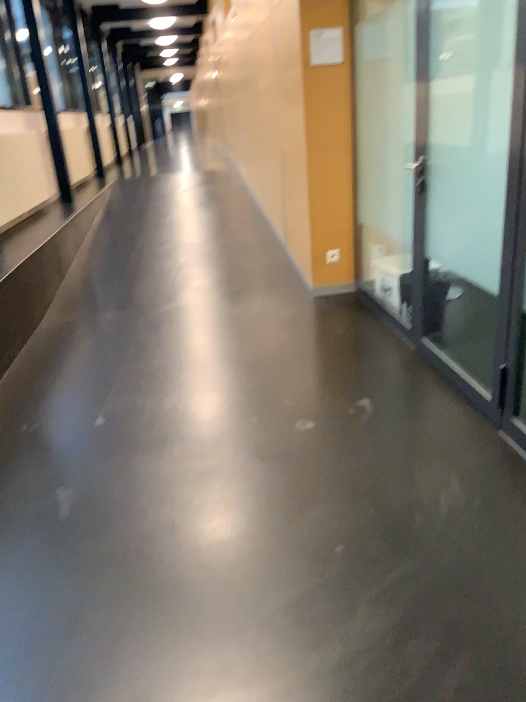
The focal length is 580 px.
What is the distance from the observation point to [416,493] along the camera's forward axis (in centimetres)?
212

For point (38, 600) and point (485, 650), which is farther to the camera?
point (38, 600)

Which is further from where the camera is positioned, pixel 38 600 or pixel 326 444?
pixel 326 444

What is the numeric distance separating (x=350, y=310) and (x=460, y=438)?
6.10ft

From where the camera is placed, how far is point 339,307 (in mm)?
4238

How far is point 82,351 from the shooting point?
3783 mm

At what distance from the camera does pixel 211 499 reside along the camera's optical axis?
7.16 feet

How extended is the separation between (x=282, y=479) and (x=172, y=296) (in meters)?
2.74

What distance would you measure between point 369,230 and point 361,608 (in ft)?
10.2

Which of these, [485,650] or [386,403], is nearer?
[485,650]

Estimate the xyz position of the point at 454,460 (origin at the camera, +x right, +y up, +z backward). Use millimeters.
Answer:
(762, -463, -2297)

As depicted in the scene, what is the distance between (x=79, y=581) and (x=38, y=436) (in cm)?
110

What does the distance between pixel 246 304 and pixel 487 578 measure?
296 cm

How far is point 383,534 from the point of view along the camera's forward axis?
1930 mm

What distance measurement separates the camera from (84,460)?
252 centimetres

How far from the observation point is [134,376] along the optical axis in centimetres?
335

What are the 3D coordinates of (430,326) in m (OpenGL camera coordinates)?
(1.01, 0.10, -3.50)

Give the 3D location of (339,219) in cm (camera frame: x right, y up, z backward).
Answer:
(56, 89, -420)

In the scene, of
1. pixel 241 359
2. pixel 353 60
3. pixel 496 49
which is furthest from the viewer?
pixel 353 60

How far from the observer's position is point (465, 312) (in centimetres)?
356

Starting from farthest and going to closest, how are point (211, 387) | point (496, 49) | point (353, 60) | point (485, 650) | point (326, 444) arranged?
point (353, 60)
point (211, 387)
point (326, 444)
point (496, 49)
point (485, 650)

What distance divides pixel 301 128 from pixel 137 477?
266 cm

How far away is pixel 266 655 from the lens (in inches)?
59.9
